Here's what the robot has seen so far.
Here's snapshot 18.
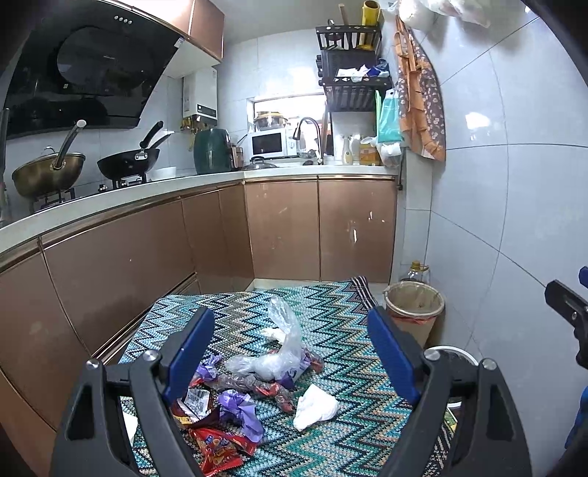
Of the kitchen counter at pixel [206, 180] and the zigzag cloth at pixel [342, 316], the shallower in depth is the zigzag cloth.
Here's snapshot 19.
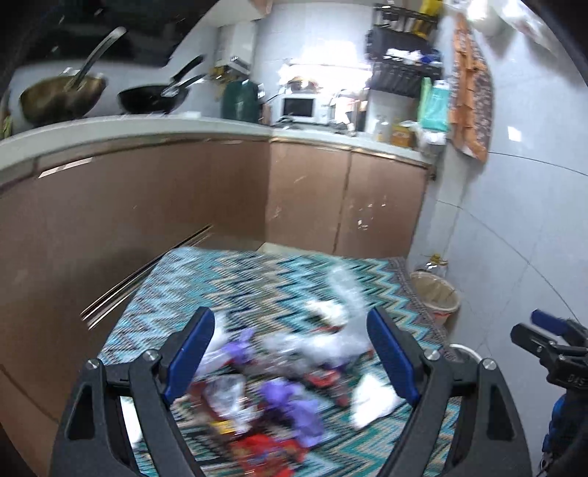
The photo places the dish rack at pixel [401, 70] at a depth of 859 mm.
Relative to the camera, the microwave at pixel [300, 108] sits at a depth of 1517 mm.
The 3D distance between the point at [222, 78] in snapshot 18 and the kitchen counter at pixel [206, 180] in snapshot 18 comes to 1470 mm.
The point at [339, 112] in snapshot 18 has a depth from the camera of 1559 mm.
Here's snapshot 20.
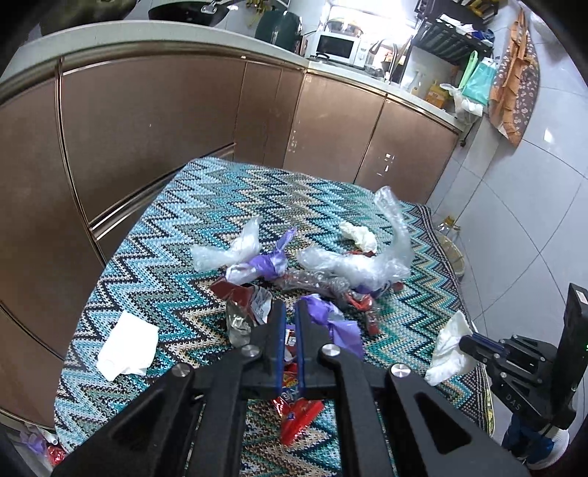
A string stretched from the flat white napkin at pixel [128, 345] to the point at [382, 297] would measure 321 mm.
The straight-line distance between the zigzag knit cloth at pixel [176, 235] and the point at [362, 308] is 269 mm.
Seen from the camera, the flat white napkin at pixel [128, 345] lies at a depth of 161 mm.
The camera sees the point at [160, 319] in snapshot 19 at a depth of 320 mm.
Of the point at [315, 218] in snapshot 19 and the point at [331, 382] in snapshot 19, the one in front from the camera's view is the point at [331, 382] in snapshot 19.
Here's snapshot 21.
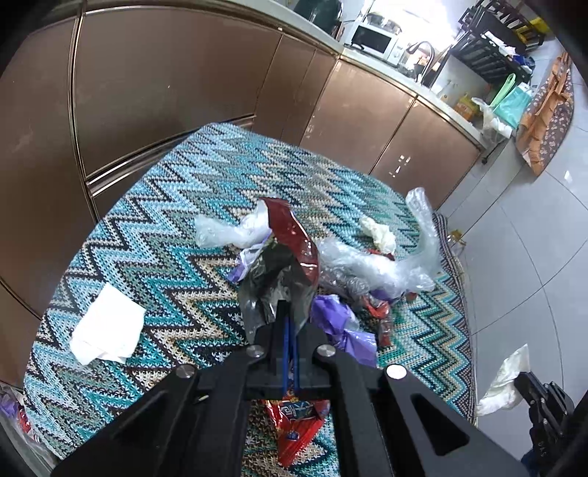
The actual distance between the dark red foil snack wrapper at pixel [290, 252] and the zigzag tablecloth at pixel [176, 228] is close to 174 mm.
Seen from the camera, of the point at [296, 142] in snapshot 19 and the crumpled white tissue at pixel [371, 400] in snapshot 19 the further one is the point at [296, 142] in snapshot 19.
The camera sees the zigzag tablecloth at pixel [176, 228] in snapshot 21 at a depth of 232 mm.
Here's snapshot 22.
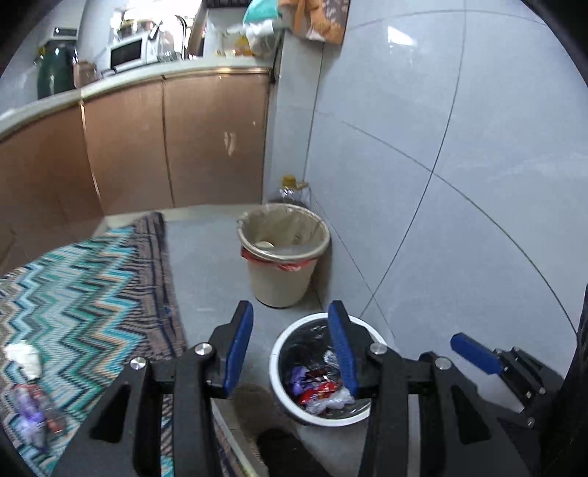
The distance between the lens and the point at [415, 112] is 291 mm.
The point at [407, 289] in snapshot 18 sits 956 mm from the camera.
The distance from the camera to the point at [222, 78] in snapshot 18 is 1599 mm.
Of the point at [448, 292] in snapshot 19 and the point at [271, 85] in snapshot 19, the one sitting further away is the point at [271, 85] in snapshot 19.
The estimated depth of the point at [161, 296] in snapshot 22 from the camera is 220 mm.
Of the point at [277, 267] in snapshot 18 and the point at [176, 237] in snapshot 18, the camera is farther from the point at [277, 267] in snapshot 18.
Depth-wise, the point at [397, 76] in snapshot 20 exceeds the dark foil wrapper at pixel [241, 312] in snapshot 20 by 959 mm.
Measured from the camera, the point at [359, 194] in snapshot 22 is 510 mm away.
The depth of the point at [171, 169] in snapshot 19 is 534 mm.
